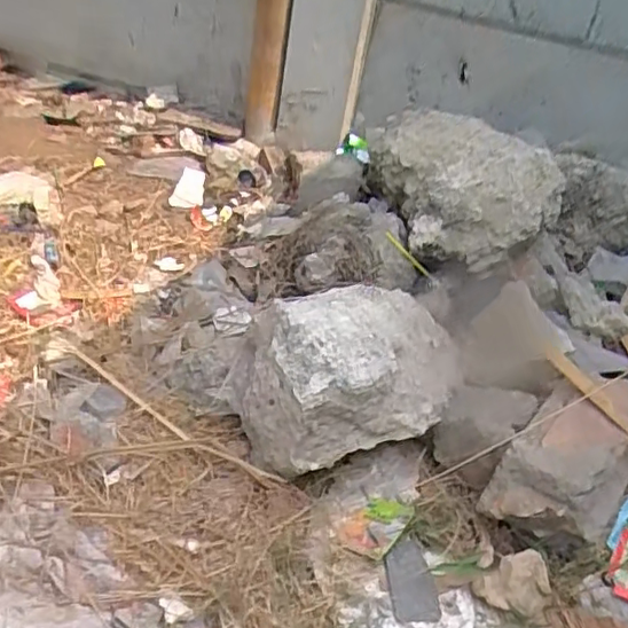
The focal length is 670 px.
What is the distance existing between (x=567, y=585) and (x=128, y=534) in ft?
1.910

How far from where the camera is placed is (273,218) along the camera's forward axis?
146.1cm

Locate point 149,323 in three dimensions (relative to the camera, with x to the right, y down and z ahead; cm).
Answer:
(-27.1, 1.6, 110.1)

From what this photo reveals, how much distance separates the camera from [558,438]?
2.872 feet

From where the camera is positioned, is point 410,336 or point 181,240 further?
point 181,240

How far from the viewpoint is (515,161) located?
122.7cm

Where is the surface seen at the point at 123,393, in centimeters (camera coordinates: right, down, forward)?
(-29.3, 12.2, 102.3)

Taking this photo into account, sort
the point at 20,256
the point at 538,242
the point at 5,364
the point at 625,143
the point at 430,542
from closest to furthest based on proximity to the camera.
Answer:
the point at 430,542
the point at 5,364
the point at 20,256
the point at 538,242
the point at 625,143

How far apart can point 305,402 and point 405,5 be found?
106.3 centimetres

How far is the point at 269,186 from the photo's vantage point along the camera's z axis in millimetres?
1515

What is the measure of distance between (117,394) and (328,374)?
1.227ft

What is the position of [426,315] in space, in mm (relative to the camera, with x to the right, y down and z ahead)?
(189, 3, 1116)

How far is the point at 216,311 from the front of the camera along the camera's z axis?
1.155 m

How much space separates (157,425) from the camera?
97.9 cm

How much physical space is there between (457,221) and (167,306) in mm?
533

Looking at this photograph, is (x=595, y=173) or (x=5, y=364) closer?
(x=5, y=364)

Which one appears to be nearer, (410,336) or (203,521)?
(203,521)

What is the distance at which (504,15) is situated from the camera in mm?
1476

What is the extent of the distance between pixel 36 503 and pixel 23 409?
0.155 meters

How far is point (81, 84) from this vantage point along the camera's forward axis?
63.50 inches

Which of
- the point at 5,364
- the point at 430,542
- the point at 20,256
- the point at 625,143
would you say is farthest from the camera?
the point at 625,143

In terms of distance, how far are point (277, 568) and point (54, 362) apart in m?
0.463

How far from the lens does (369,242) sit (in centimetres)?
124.1
